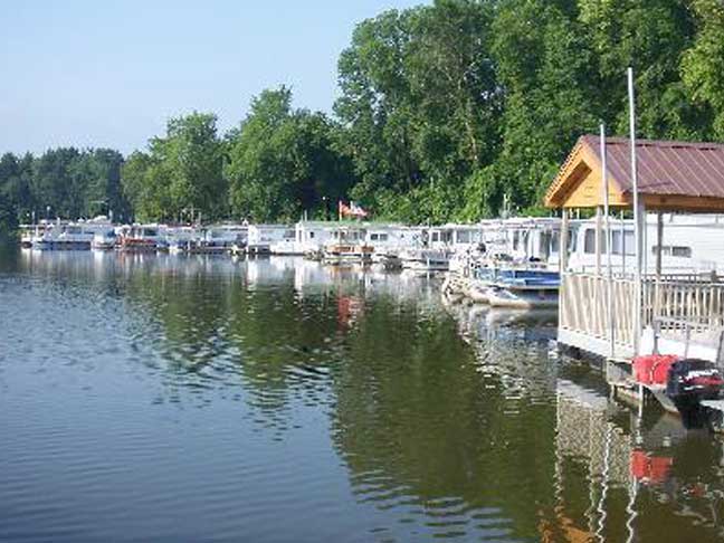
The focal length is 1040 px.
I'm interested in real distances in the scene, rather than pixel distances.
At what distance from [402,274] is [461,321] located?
3253 cm

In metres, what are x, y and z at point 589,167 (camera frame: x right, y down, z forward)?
(5.02, -2.31, 22.90)

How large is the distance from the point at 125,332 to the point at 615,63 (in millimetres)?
45777

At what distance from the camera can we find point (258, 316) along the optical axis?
37006 millimetres

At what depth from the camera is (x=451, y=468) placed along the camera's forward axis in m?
15.0

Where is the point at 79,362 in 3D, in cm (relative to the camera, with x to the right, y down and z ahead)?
(-688, 222, 2570)

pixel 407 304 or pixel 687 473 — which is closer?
pixel 687 473

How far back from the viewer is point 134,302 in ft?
142

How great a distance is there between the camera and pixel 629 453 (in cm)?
1590

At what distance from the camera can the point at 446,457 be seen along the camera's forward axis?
15617mm

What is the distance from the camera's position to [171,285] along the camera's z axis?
5449 cm

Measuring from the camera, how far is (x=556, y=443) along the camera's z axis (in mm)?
16614

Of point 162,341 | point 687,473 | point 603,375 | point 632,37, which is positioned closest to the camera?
point 687,473

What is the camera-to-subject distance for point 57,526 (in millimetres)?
12272

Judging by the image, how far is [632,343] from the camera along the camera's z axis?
66.7 ft

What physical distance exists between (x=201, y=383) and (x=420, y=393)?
4771mm

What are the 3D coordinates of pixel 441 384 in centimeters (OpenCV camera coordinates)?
(171, 242, 2222)

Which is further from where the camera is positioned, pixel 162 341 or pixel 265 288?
pixel 265 288

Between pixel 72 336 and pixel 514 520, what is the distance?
834 inches

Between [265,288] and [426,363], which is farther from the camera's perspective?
[265,288]

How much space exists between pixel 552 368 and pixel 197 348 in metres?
9.62

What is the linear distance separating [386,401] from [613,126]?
52.8 metres

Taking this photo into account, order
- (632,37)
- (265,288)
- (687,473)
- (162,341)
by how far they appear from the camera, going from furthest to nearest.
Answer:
(632,37)
(265,288)
(162,341)
(687,473)
